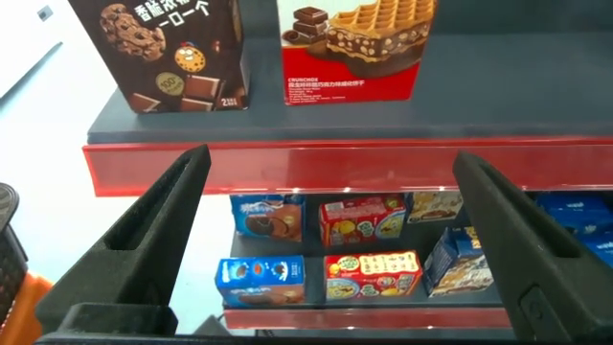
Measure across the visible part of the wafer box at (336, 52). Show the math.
True size ≈ 9.3 cm
Endpoints: (282, 52), (422, 52)
Size in pixels = 422 - 282 = 140 px
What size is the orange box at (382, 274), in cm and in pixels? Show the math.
True size ≈ 14.2 cm
Endpoints: (326, 278), (422, 272)
Size in pixels = √((422 - 326)² + (278 - 272)²) = 96 px
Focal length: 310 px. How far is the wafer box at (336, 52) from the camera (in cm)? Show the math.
Depth = focal length × true size / size in pixels = 310 × 9.3 / 140 = 20.6 cm
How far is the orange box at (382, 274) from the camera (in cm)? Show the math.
Depth = focal length × true size / size in pixels = 310 × 14.2 / 96 = 45.9 cm
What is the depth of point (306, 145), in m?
0.21
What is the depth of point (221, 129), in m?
0.22
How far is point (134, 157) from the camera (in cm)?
22.0
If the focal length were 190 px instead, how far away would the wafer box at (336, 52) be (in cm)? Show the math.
Depth = focal length × true size / size in pixels = 190 × 9.3 / 140 = 12.6 cm
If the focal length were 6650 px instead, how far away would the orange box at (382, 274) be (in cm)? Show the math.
Depth = focal length × true size / size in pixels = 6650 × 14.2 / 96 = 983.6 cm
